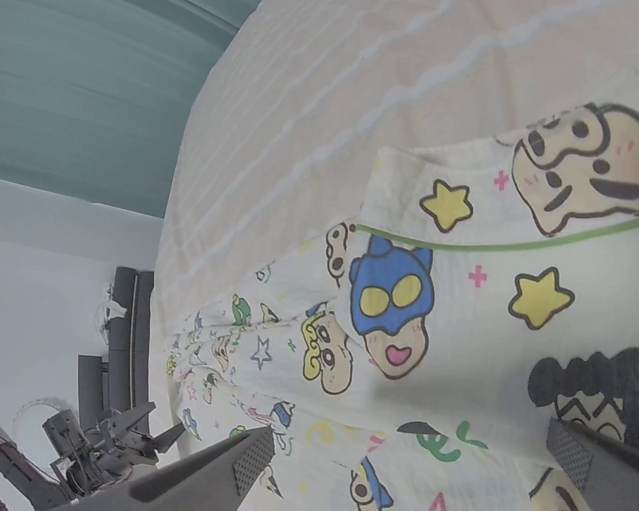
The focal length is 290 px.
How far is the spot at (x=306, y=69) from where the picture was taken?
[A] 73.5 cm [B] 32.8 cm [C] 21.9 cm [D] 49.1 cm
[B] 32.8 cm
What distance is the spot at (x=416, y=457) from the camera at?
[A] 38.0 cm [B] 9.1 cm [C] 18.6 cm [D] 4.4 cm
[B] 9.1 cm
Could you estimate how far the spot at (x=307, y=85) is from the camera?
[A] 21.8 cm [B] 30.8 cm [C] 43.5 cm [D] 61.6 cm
[B] 30.8 cm
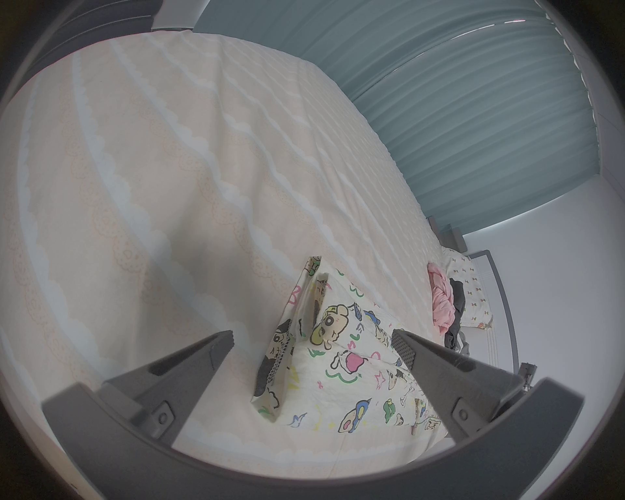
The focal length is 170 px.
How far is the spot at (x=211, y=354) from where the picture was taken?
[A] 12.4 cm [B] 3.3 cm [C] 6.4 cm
[C] 6.4 cm
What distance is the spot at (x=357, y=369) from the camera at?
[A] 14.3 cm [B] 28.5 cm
[A] 14.3 cm
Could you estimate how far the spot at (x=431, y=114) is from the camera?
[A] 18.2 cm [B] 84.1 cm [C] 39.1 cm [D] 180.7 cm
[B] 84.1 cm
